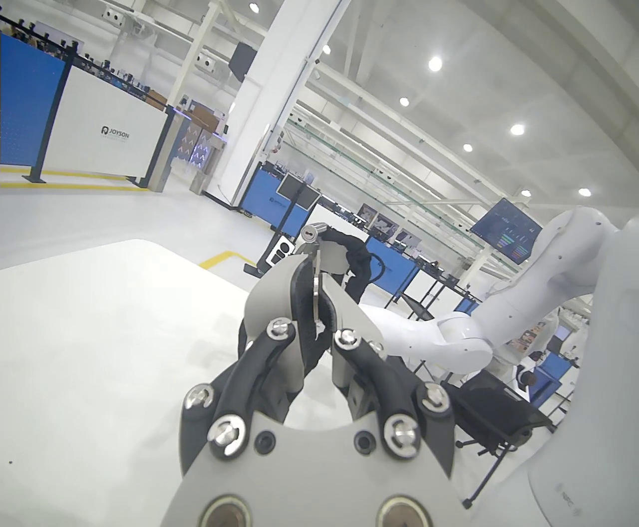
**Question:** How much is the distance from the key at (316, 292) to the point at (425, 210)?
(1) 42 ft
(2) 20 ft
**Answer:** 2

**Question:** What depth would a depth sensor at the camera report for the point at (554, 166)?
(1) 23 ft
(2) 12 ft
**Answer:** 2

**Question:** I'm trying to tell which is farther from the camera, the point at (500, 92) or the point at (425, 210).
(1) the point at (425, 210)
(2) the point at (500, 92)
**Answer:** 1

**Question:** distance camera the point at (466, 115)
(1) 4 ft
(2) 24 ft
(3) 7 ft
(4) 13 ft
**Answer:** 4

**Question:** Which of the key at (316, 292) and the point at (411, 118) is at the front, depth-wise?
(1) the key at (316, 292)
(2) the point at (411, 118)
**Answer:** 1

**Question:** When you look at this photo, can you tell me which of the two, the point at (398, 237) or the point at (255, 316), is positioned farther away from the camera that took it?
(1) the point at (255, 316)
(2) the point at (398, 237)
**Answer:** 2

